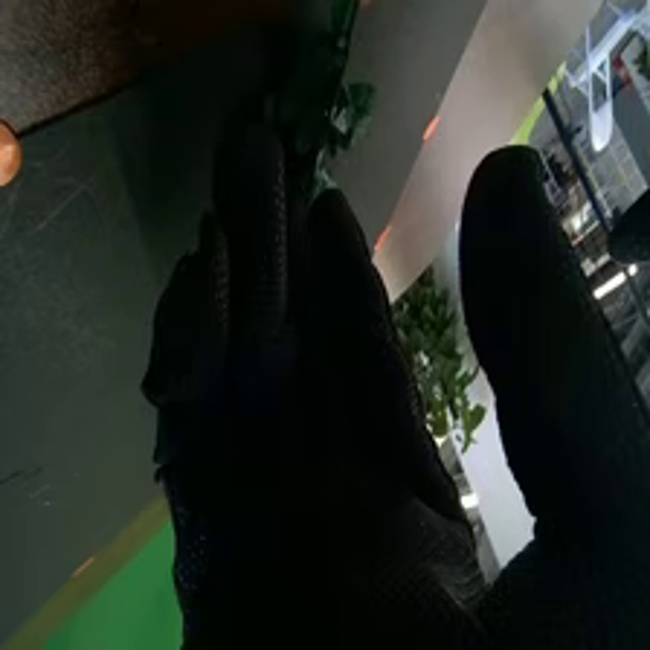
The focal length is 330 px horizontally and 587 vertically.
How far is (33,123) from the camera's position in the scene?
7.7 cm

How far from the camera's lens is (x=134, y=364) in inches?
6.40

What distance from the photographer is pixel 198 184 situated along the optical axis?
12.2 cm

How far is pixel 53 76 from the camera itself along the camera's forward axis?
0.075 metres

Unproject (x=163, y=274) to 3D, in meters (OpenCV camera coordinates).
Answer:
(-0.069, -0.012, 0.138)

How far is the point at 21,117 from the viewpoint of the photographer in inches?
2.98

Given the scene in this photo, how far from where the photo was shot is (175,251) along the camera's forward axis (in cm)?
13.5

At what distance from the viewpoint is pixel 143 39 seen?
83 mm

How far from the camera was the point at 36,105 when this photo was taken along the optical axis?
0.076 meters

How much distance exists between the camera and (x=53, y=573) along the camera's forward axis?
26.0cm
